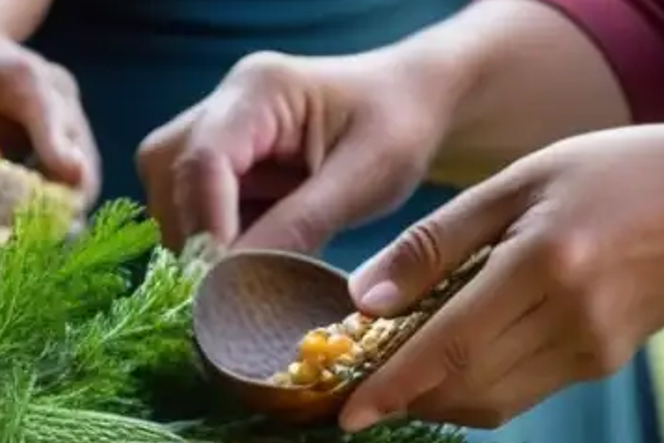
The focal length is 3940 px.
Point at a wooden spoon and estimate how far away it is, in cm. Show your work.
Position in the image: (279, 319)
Edge pixels: (196, 335), (478, 270)
Span in pixels = √((478 - 196)² + (335 - 270)²) = 289 px
True span ≈ 12.3 cm
Depth = focal length × true span / span in pixels = 3940 × 12.3 / 289 = 167.7 cm
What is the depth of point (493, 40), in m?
1.895
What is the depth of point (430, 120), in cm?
188.6
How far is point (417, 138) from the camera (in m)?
1.878
